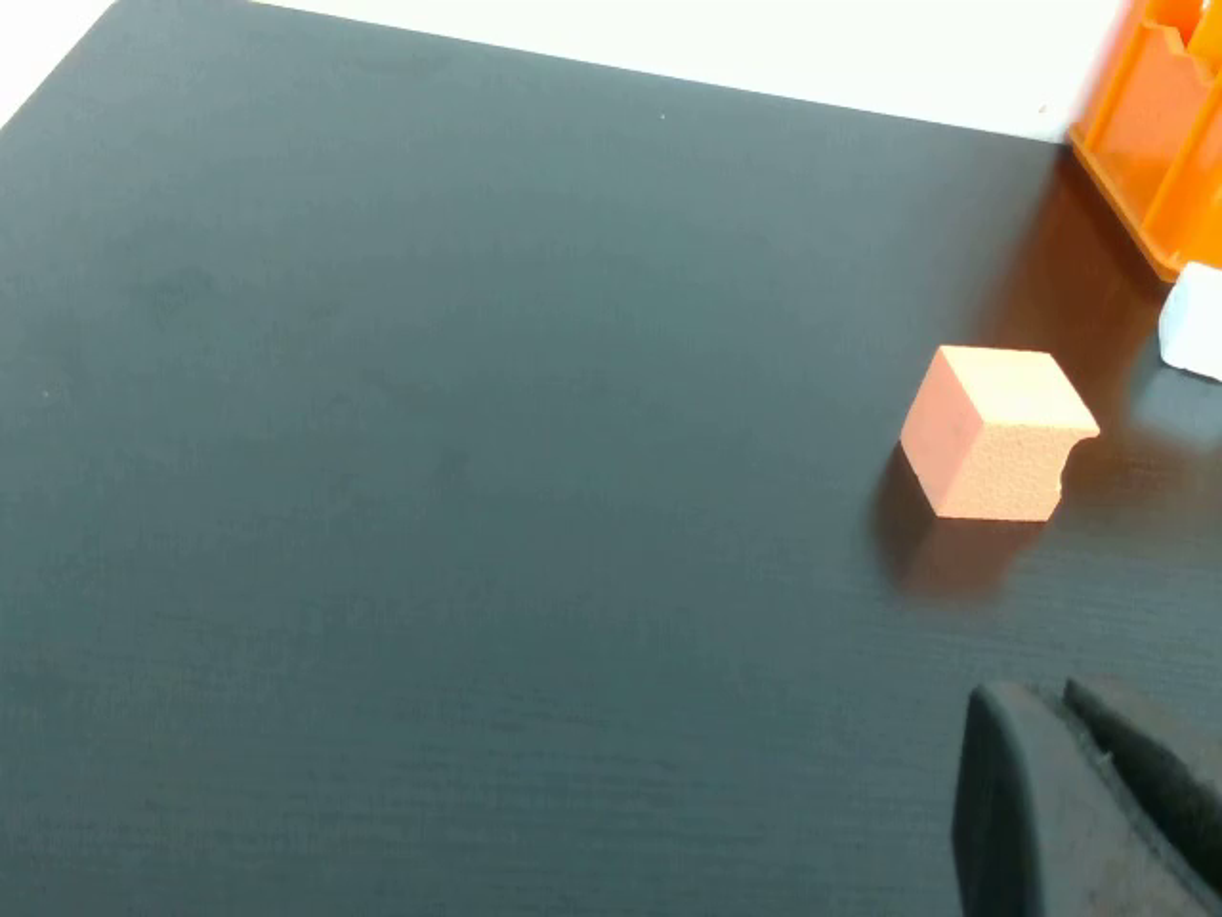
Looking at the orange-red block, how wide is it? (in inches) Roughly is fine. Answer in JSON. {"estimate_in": 2}
